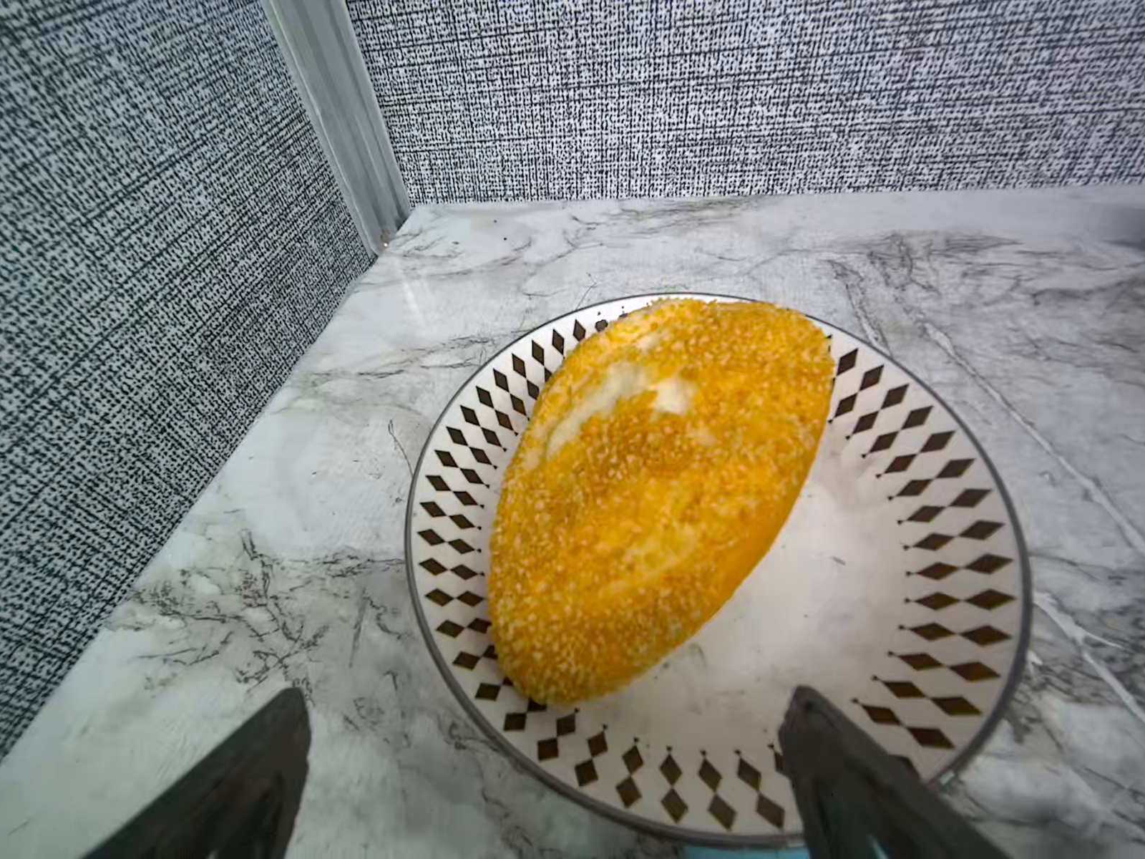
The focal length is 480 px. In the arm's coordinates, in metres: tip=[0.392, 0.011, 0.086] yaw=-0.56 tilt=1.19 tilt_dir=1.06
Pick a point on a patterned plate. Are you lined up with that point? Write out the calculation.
Patterned plate: pixel (882, 606)
Going straight down, the gripper lands at: (557, 753)
Offset right in the picture ≈ 0.110 m
Offset up in the picture ≈ 0.042 m
Picture right, in the arm's axes = (cos(yaw), sin(yaw)) = (cos(-0.56), sin(-0.56)) = (0.847, -0.531)
Picture up, in the arm's axes = (-sin(yaw), cos(yaw)) = (0.531, 0.847)
Move = offset right × picture right + offset up × picture up = 0.110 × (0.847, -0.531) + 0.042 × (0.531, 0.847) = (0.115, -0.023) m
Target = tip + move = (0.392, 0.011) + (0.115, -0.023) = (0.507, -0.012) m
Distance to move = √(0.115² + (-0.023)²) = 0.117 m
Lined up (within 0.02 m)? 0.117 ≥ 0.02, so no
